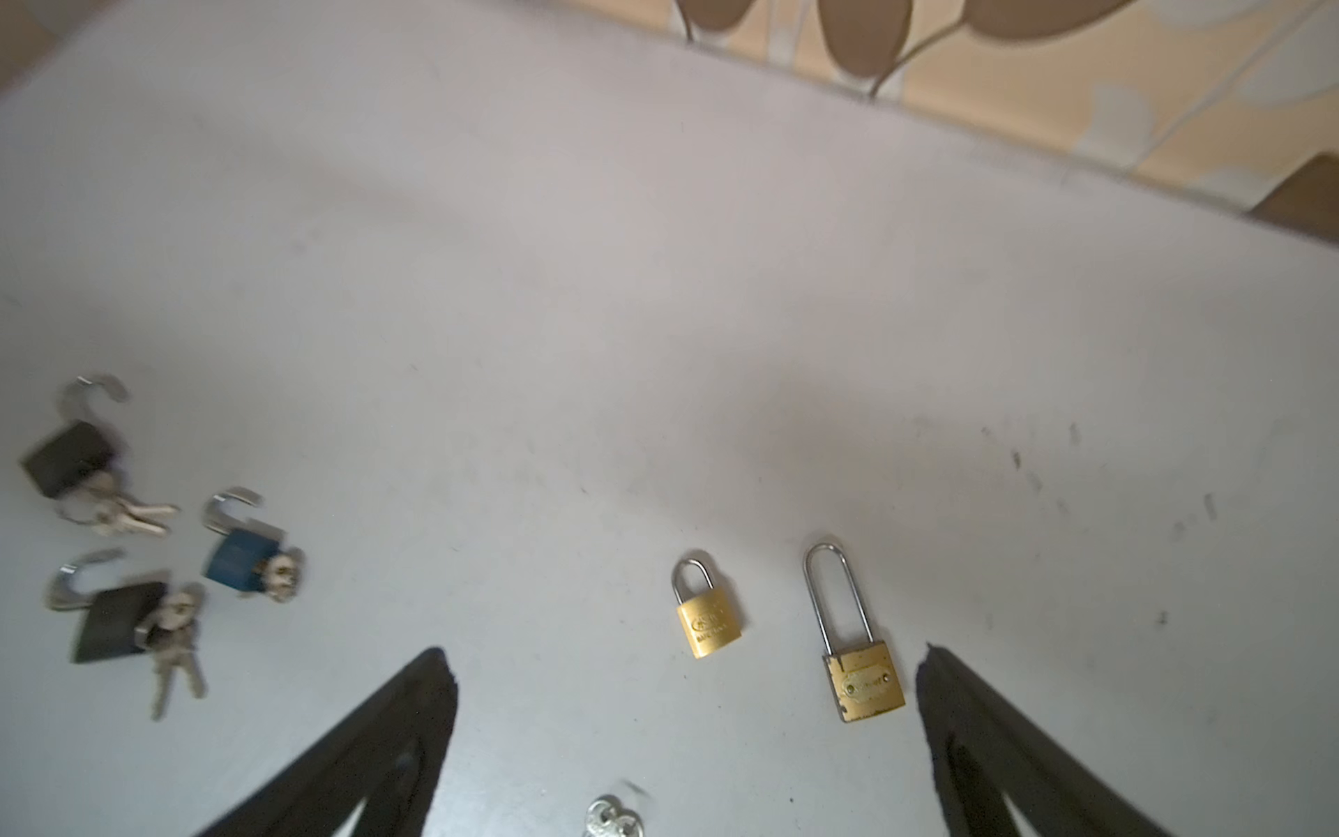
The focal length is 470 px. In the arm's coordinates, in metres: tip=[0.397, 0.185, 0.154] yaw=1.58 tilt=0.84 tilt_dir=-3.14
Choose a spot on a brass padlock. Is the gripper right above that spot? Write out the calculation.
Brass padlock: at (708, 617)
Where the gripper would land: (681, 633)
Offset right in the picture ≈ 0.013 m
Offset up in the picture ≈ 0.007 m
Picture right, in the arm's axes = (cos(yaw), sin(yaw)) = (cos(1.58), sin(1.58)) = (-0.009, 1.000)
Picture up, in the arm's axes = (-sin(yaw), cos(yaw)) = (-1.000, -0.009)
Move = offset right × picture right + offset up × picture up = 0.013 × (-0.009, 1.000) + 0.007 × (-1.000, -0.009) = (-0.007, 0.013) m
Goal = tip + move = (0.397, 0.185) + (-0.007, 0.013) = (0.390, 0.198) m
Distance to move = √((-0.007)² + 0.013²) = 0.015 m
Lined up (within 0.02 m)? 0.015 < 0.02, so yes
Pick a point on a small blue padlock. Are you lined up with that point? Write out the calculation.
Small blue padlock: at (253, 565)
Where the gripper would land: (681, 633)
Offset right in the picture ≈ -0.219 m
Offset up in the picture ≈ 0.032 m
Picture right, in the arm's axes = (cos(yaw), sin(yaw)) = (cos(1.58), sin(1.58)) = (-0.009, 1.000)
Picture up, in the arm's axes = (-sin(yaw), cos(yaw)) = (-1.000, -0.009)
Move = offset right × picture right + offset up × picture up = -0.219 × (-0.009, 1.000) + 0.032 × (-1.000, -0.009) = (-0.030, -0.219) m
Goal = tip + move = (0.397, 0.185) + (-0.030, -0.219) = (0.367, -0.034) m
Distance to move = √((-0.030)² + (-0.219)²) = 0.221 m
Lined up (within 0.02 m)? 0.221 ≥ 0.02, so no
